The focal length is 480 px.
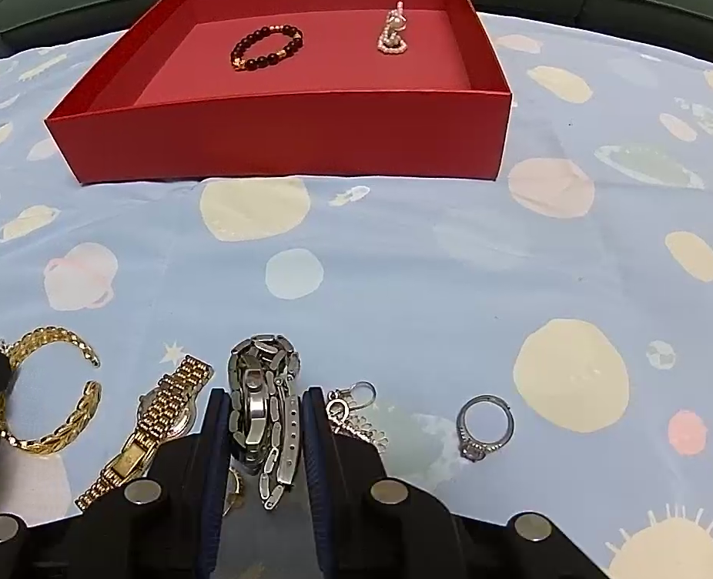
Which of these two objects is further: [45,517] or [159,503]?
[45,517]

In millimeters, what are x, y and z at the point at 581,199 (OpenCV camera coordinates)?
(115, -43, 217)

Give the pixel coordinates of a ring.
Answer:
(483,429)

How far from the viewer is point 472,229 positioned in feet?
0.68

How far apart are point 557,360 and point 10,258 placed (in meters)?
0.28

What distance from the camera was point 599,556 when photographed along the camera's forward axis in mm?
123

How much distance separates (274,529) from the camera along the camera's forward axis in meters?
0.14

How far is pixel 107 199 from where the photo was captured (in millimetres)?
235

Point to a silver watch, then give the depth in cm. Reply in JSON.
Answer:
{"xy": [262, 371], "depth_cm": 12.3}

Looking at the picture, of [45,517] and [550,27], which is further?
[550,27]

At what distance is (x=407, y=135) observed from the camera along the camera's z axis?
0.684 feet

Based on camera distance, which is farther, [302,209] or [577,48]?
[577,48]

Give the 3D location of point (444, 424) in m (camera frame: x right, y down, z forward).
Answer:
(0.031, 0.046, 0.156)

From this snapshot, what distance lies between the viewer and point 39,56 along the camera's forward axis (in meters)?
0.41

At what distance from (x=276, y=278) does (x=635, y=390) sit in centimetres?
15.4

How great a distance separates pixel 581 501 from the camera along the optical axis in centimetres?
13.5

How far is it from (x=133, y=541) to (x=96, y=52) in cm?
46.5

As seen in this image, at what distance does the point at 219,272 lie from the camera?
0.20m

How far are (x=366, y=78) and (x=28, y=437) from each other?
0.924 feet
